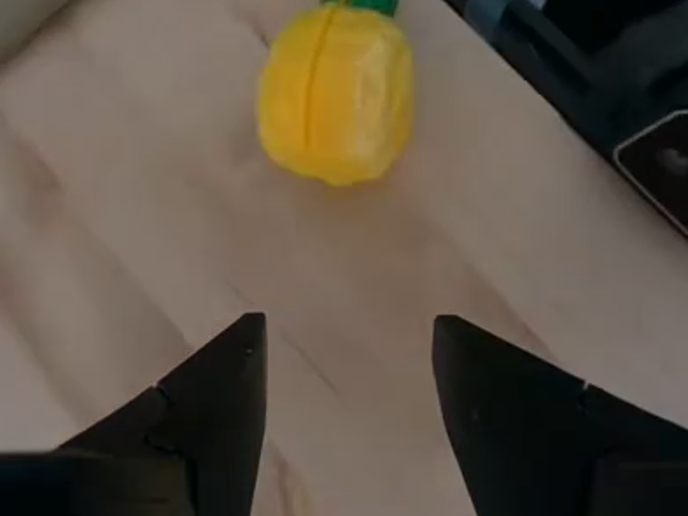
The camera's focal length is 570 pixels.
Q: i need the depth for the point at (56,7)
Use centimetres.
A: 21.0
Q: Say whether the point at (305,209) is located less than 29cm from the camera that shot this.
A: yes
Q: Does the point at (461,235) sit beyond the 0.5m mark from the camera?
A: no
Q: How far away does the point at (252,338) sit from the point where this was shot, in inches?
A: 3.7
